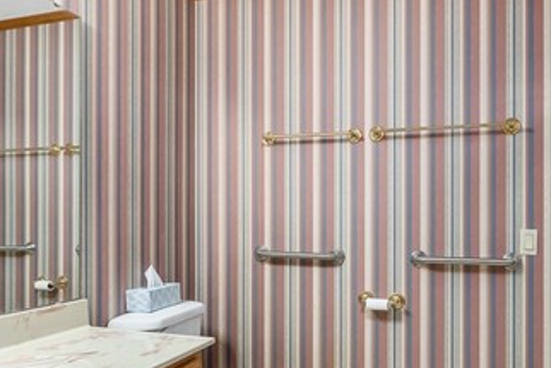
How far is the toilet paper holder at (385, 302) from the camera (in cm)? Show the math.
Endpoints: (358, 301), (407, 303)
Real size ≈ 22.1 cm
Size in pixels = sqrt((407 - 358)^2 + (303 - 301)^2) = 49 px
Focal length ≈ 480 px
Depth = focal length * real size / size in pixels = 480 * 22.1 / 49 = 216.5 cm
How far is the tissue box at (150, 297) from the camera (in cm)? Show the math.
Endpoints: (125, 303), (181, 294)
Real size ≈ 23.1 cm
Size in pixels = sqrt((181 - 125)^2 + (303 - 294)^2) = 57 px
Depth = focal length * real size / size in pixels = 480 * 23.1 / 57 = 194.5 cm
